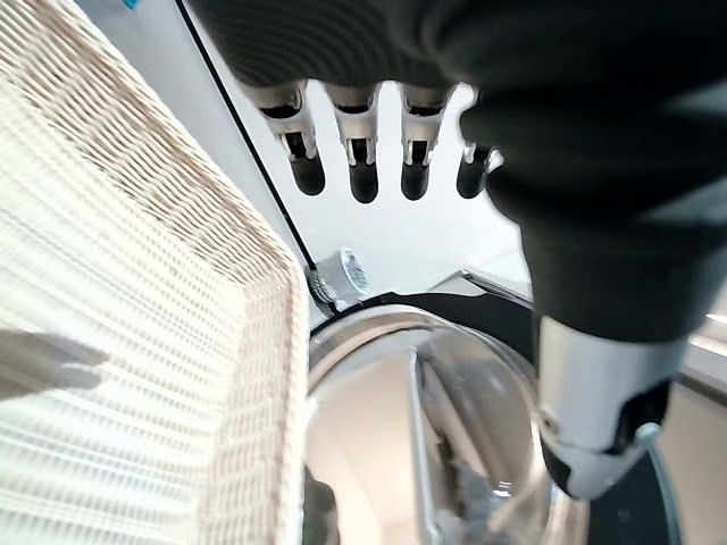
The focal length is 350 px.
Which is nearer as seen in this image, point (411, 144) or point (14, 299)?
point (411, 144)

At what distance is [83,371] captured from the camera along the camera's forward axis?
0.712 feet

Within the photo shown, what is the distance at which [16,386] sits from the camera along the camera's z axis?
0.604 ft

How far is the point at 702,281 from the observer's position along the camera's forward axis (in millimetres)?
55

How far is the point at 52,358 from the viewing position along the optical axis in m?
0.205

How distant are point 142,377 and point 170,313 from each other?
60 millimetres

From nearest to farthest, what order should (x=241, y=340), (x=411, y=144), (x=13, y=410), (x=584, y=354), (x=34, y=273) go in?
(x=584, y=354) < (x=411, y=144) < (x=13, y=410) < (x=34, y=273) < (x=241, y=340)

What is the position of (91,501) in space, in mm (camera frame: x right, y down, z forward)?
(-154, 115, 195)

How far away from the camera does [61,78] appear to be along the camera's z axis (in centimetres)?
24.3

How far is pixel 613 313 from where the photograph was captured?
62 millimetres

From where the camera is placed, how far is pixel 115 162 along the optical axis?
0.927ft

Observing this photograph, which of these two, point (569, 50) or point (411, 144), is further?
point (411, 144)

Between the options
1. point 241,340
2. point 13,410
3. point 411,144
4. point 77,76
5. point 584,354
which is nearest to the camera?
point 584,354

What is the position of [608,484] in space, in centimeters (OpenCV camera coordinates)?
(6.1, 5.0, 9.2)

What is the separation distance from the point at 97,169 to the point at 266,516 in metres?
0.287

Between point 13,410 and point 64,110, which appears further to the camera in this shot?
point 64,110

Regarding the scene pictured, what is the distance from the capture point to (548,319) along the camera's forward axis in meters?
0.072

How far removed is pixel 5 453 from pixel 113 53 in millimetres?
259

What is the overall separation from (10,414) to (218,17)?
220 mm

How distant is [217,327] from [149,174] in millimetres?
143

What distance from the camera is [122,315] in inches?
9.97

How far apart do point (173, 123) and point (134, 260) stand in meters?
0.114

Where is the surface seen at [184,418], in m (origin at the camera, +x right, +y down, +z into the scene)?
(-0.140, 0.094, 0.267)
